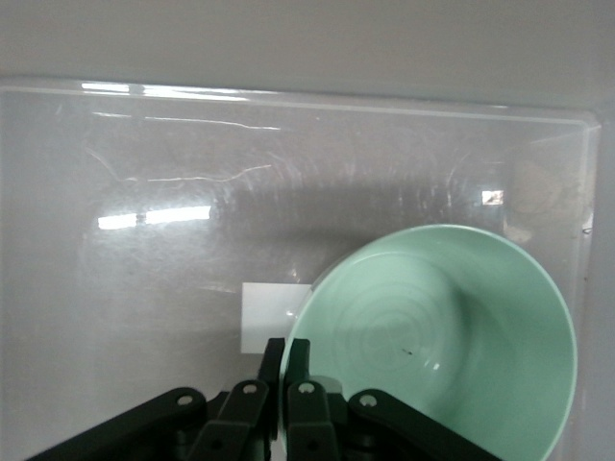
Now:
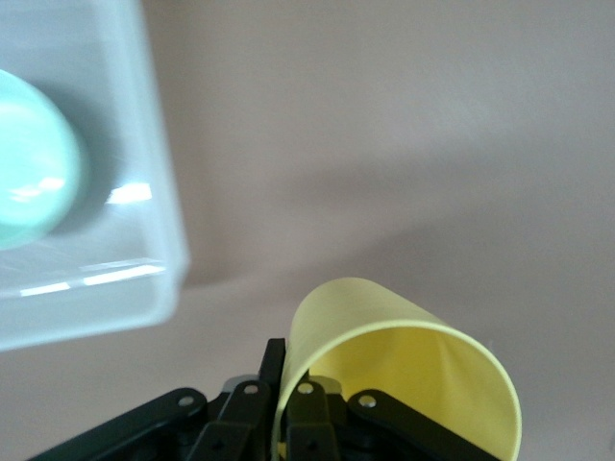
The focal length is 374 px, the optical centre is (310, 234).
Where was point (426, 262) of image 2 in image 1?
out of view
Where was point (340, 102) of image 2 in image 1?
out of view
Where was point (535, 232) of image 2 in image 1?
out of view
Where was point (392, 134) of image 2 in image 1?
out of view
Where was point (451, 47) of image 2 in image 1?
out of view
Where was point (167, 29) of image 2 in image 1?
out of view
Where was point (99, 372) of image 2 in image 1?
out of view
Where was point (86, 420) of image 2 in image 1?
out of view
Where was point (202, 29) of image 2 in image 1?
out of view
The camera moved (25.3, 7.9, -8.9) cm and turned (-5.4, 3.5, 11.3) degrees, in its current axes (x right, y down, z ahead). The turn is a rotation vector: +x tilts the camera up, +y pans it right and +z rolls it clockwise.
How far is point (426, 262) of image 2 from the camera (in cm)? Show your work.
Match in image 1: out of view, so can't triangulate
Depth ~ 33.1 cm
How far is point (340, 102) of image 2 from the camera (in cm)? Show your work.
Match in image 1: out of view, so can't triangulate
Depth ~ 30.5 cm
